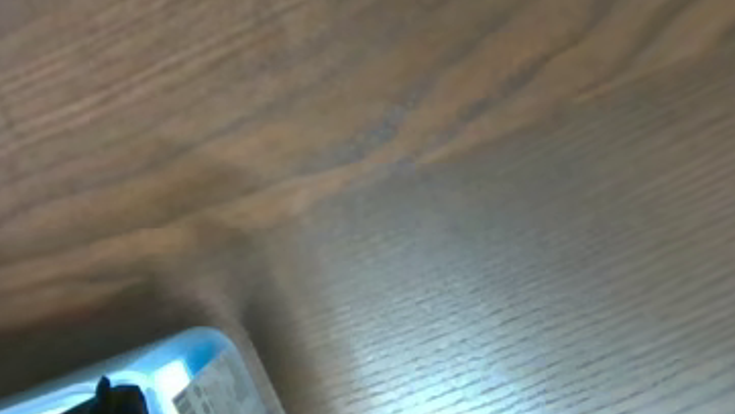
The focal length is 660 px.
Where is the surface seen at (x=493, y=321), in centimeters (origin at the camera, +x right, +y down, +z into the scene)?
(5.8, 5.2, 29.9)

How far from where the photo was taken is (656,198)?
0.271 meters

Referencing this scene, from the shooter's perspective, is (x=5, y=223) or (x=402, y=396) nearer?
(x=402, y=396)

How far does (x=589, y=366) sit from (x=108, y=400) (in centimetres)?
24.3

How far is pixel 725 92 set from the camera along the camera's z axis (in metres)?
0.257

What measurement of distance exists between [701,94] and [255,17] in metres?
0.197

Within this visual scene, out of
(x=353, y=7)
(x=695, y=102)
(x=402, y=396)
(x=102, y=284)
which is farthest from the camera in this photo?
(x=102, y=284)

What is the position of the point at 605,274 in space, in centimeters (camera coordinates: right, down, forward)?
(10.6, 3.0, 28.2)

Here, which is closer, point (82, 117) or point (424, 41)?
point (424, 41)

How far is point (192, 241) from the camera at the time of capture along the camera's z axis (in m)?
0.330

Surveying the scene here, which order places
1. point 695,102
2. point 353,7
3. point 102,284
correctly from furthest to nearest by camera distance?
point 102,284 → point 353,7 → point 695,102

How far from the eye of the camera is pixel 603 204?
0.911 ft

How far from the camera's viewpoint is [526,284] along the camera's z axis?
0.293m

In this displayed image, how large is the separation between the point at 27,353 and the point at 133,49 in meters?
0.164

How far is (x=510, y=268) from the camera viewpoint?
0.293 m

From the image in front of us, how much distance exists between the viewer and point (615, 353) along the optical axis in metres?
0.287

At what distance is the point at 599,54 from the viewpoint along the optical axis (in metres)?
0.268

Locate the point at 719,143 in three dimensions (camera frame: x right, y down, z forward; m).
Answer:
(0.149, -0.027, 0.261)

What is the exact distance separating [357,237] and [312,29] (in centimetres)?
9.5

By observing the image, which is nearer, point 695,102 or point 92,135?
point 695,102

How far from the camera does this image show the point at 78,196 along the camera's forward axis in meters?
0.340

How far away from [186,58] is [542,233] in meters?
0.179
